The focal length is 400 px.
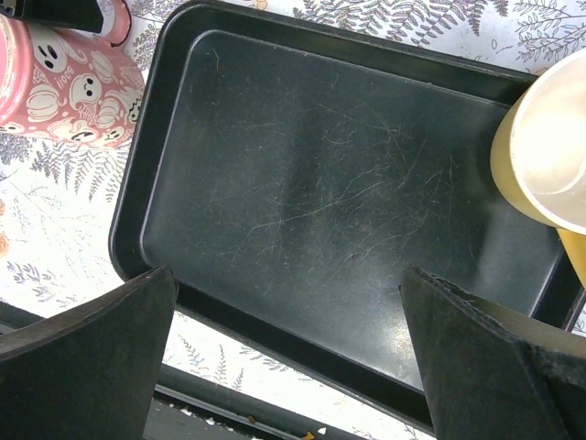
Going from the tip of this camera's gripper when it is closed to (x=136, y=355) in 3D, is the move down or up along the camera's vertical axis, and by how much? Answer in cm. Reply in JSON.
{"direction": "down", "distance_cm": 1.8}

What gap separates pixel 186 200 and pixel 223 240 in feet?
0.161

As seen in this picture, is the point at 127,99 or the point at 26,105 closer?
the point at 26,105

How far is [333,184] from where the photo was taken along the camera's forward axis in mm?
303

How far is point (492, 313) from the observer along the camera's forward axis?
0.310ft

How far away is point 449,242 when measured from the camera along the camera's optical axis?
280 millimetres

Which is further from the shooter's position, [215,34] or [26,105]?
[215,34]

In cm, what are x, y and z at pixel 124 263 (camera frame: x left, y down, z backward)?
(14.8, 3.8, -34.5)

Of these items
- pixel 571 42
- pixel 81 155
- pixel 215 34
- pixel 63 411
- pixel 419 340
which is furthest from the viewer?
pixel 81 155

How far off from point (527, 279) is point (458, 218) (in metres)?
0.060

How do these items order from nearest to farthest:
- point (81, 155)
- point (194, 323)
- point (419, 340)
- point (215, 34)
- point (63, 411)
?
point (63, 411) → point (419, 340) → point (215, 34) → point (194, 323) → point (81, 155)

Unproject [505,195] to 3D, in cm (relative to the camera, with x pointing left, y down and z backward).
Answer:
(-12.2, -1.4, -22.6)

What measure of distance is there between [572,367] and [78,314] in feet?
0.329

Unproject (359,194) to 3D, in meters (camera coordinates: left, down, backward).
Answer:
(-0.049, -0.019, -0.297)

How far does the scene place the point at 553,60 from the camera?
255 mm

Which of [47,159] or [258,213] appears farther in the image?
[47,159]

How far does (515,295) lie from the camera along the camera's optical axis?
0.269m

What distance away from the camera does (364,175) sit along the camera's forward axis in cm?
29.5

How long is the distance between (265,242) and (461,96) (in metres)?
0.180

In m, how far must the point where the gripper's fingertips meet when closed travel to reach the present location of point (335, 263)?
0.162

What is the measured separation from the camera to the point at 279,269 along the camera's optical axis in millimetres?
321

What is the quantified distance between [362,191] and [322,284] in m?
0.079

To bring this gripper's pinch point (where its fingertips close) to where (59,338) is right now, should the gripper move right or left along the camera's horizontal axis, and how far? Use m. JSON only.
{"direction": "left", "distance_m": 0.045}

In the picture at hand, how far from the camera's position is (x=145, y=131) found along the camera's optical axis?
12.92 inches

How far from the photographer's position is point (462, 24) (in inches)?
10.61

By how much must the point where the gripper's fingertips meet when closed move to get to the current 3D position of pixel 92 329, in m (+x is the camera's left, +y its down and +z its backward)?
(0.043, 0.005, 0.061)

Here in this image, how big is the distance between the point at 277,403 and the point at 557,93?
29.5 centimetres
